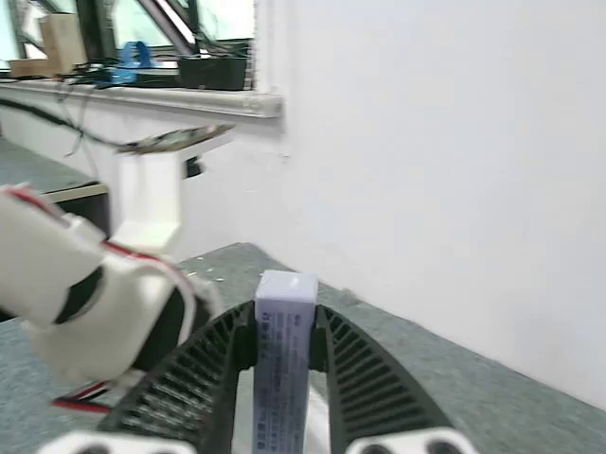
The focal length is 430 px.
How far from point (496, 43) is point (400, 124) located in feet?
0.440

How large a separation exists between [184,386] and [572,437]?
0.455 meters

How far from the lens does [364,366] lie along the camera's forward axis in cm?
9.6

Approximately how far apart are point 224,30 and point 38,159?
1.125m

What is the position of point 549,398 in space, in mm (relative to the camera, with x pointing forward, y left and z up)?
(456, -252, -183)

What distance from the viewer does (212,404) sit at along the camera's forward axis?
0.280ft

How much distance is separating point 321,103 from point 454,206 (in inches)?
9.09

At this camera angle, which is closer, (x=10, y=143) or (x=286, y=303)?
(x=286, y=303)

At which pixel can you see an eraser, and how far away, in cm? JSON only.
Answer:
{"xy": [284, 370], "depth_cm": 12.3}

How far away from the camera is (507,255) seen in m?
0.478

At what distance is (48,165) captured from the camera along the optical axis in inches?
61.88

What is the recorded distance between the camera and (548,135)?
0.416 metres

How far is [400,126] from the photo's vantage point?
520mm

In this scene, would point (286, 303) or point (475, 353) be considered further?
point (475, 353)

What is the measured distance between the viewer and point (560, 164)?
1.368ft

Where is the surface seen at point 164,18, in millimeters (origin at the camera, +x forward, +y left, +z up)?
(1228, 426, 600)

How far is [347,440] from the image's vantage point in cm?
7.7

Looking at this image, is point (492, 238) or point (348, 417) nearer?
point (348, 417)
